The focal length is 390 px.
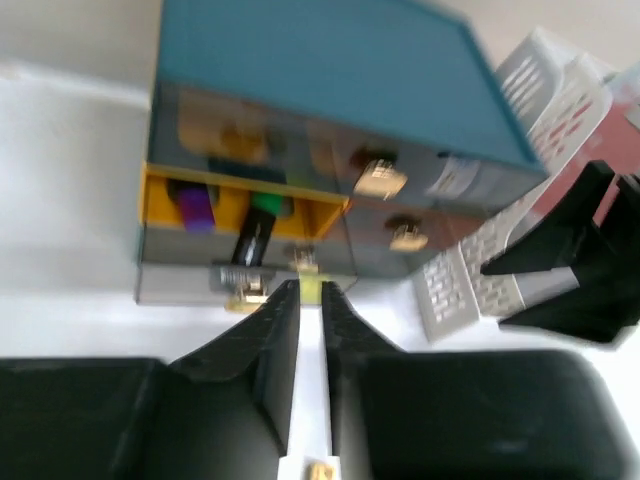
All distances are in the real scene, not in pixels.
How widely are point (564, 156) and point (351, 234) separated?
278 millimetres

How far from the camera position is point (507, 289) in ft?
1.629

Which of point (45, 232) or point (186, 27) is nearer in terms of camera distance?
point (186, 27)

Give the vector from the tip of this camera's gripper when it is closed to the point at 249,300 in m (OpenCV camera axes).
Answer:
(-0.047, 0.024, 0.135)

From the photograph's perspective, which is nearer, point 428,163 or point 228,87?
point 228,87

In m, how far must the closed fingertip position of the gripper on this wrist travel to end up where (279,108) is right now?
0.135

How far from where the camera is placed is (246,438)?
6.3 cm

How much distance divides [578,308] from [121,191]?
43.5 centimetres

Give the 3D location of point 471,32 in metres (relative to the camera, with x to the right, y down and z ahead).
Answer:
(0.169, -0.243, 0.442)

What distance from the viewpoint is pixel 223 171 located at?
0.923 ft

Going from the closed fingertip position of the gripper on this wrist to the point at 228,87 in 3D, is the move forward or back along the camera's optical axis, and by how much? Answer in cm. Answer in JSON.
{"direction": "forward", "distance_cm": 7.4}

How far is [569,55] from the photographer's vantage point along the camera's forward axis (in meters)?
0.439

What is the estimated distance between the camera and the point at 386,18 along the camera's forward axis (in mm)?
363

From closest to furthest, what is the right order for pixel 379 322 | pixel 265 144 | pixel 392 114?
pixel 265 144, pixel 392 114, pixel 379 322

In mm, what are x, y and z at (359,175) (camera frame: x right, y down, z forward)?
(29, -55, 308)

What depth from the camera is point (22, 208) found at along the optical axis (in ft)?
1.200

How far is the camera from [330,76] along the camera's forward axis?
0.903 feet

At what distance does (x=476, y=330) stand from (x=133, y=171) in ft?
1.490

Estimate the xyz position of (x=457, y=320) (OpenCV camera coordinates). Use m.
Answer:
(0.160, 0.089, 0.463)

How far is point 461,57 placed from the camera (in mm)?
396

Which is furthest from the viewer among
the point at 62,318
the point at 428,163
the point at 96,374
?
the point at 62,318

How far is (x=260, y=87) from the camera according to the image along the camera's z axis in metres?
0.236

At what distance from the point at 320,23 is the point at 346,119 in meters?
0.105

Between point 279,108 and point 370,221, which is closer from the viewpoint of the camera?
point 279,108

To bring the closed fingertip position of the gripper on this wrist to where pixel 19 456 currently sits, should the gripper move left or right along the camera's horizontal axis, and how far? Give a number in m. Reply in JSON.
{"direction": "left", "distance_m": 0.017}

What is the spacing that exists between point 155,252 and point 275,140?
7.05 inches

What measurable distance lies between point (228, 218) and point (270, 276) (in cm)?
8.4
